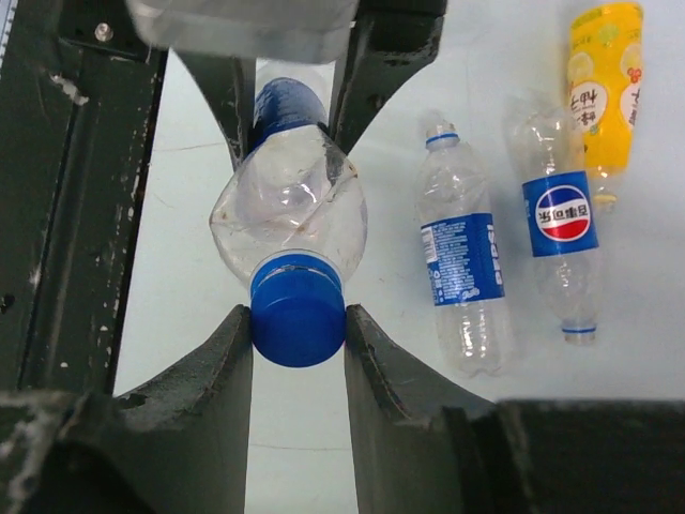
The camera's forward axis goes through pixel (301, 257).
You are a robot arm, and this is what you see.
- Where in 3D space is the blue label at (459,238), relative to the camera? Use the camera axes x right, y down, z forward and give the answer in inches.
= [5.4, -0.7, 15.9]
